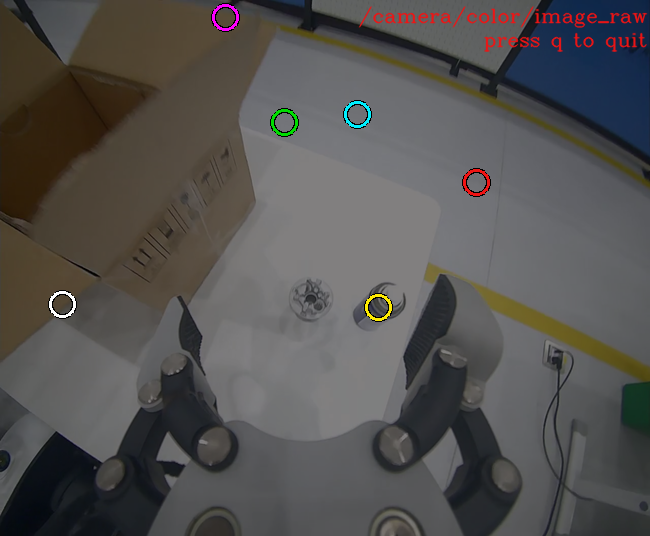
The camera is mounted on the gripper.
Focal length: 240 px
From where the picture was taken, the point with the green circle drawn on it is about 141.6cm away.
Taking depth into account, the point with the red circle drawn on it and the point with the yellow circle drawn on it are 148.6cm apart.
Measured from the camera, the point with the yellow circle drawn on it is 29.2cm away.
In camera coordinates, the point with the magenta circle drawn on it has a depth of 28.9cm.
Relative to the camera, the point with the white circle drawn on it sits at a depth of 19.4cm.
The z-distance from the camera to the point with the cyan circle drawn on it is 149.5cm.
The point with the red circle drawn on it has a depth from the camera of 136.7cm.
